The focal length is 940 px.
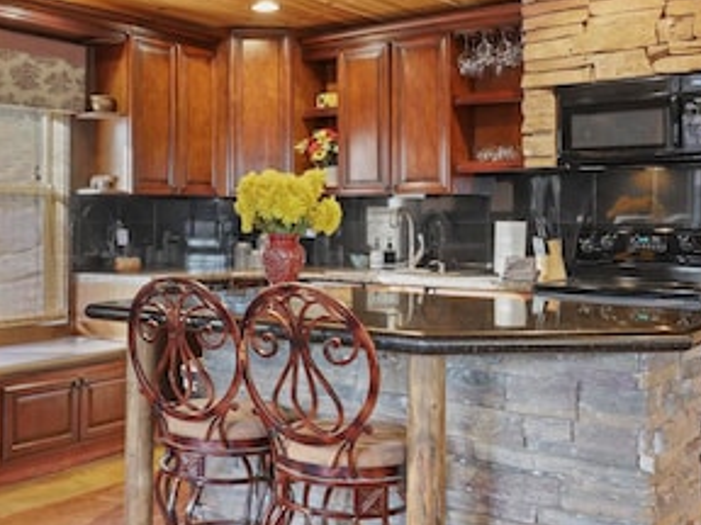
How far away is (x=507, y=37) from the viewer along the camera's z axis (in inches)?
204

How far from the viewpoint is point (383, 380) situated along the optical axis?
2910mm

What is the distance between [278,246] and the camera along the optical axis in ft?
10.5

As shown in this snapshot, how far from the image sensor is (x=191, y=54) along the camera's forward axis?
5.45 meters

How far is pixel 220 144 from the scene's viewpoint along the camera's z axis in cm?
559

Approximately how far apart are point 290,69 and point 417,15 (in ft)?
2.77

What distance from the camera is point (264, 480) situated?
285 cm

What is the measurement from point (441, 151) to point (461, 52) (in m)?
0.59

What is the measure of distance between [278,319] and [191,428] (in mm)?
482

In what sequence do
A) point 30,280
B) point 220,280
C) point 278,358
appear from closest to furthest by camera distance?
point 278,358 < point 220,280 < point 30,280

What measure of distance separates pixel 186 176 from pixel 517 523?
3293mm

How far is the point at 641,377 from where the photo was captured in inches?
97.8

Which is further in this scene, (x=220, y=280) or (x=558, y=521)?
(x=220, y=280)

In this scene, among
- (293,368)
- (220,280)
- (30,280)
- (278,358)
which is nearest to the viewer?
(293,368)

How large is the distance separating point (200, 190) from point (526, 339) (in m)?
3.44

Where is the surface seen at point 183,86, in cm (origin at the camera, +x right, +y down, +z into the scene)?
(-97, -103, 539)

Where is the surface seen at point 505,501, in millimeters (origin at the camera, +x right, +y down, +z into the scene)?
(428, 673, 2694)

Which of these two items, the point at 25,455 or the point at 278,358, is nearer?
the point at 278,358

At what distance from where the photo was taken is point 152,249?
5631 millimetres

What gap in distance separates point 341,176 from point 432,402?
325 cm

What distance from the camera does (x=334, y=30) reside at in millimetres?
5630

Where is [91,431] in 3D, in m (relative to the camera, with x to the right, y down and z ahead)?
(-1.30, 0.85, 4.61)
